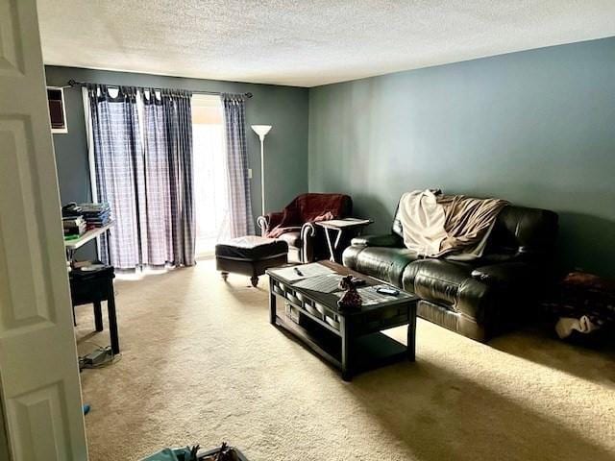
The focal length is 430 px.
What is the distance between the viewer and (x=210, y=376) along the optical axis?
2865 millimetres

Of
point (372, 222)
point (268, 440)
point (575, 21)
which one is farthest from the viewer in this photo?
point (372, 222)

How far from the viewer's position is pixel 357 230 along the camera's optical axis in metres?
5.30

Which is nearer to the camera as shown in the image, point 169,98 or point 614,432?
point 614,432

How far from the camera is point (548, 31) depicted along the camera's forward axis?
3172 millimetres

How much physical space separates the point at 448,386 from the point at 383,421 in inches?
23.0

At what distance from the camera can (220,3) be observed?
2.47 metres

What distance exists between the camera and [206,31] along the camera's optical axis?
10.2 feet

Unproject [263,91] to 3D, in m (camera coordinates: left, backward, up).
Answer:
(0.60, -6.00, 1.92)

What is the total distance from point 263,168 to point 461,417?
448cm

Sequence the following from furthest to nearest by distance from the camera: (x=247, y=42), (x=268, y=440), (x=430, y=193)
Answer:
(x=430, y=193) → (x=247, y=42) → (x=268, y=440)

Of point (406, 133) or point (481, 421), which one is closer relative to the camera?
point (481, 421)

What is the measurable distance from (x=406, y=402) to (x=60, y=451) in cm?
179

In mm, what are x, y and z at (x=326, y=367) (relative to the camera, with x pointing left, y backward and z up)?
(-128, -2963, -936)

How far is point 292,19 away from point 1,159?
81.5 inches

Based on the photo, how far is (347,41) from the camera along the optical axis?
3461 mm

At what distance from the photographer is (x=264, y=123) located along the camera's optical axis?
20.0 ft

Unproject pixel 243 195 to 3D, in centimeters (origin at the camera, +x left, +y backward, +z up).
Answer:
(87, -591, 48)

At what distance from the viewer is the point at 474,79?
4.35m

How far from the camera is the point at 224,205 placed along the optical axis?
6.15 metres

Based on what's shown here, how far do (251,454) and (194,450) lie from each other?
57 centimetres

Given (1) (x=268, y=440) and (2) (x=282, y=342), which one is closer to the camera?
(1) (x=268, y=440)

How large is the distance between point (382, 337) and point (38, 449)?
92.4 inches
